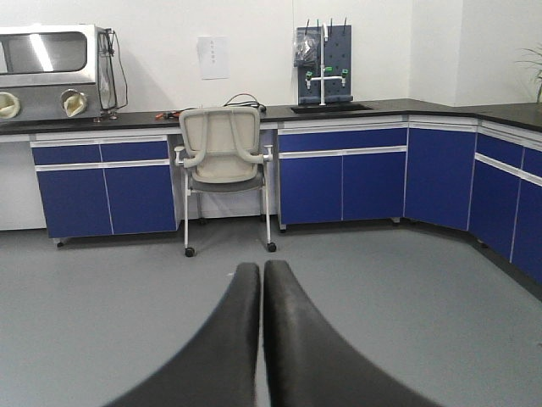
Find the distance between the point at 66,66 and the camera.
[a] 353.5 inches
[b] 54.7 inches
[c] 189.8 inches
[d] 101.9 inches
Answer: [d]
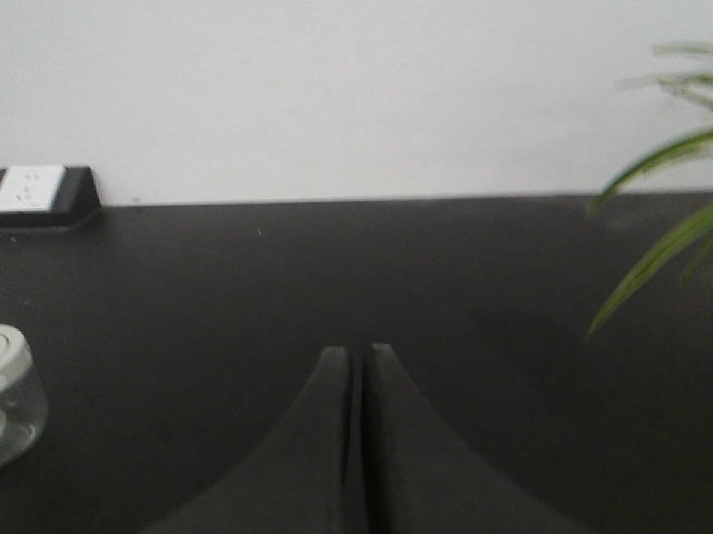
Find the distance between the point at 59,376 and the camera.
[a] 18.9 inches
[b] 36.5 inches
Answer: [a]
